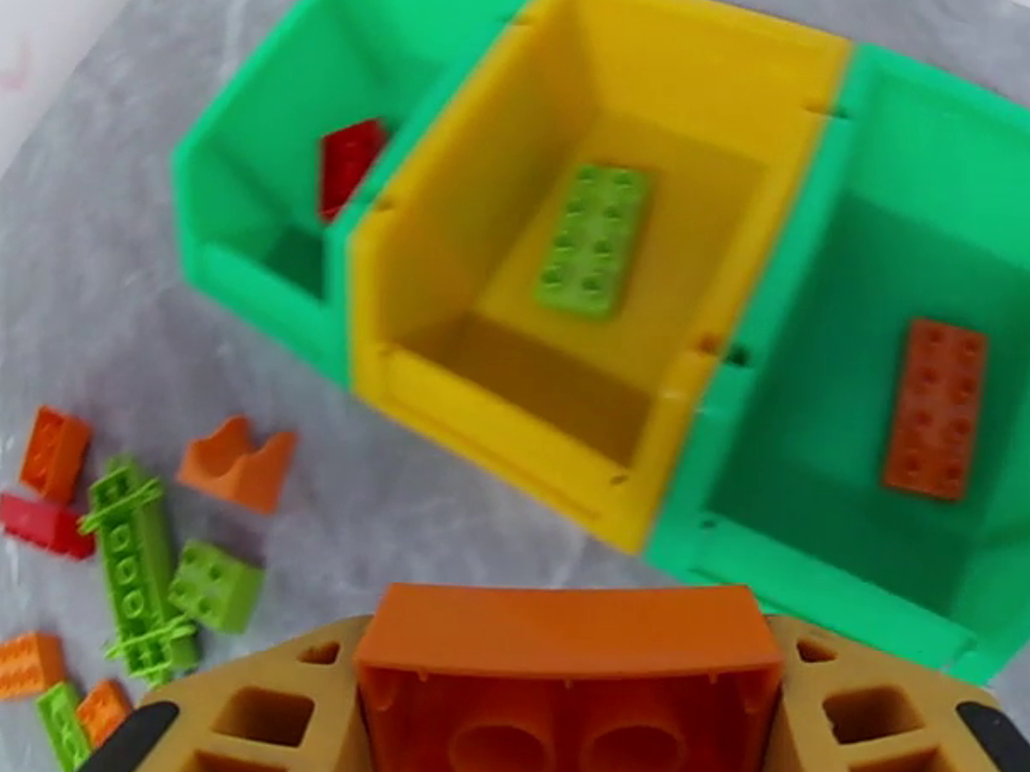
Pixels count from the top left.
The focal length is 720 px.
Not the length, the width: how wide is the lime end brick located at [585, 272], in centimetres? 3.2 centimetres
Compute the norm of the vector from the yellow bin located at [694, 91] to the orange brick located at [24, 665]. Use centimetres. 43.6 centimetres
I'd like the distance from the camera to the lime end brick located at [585, 272]. Use centimetres. 27.9 centimetres
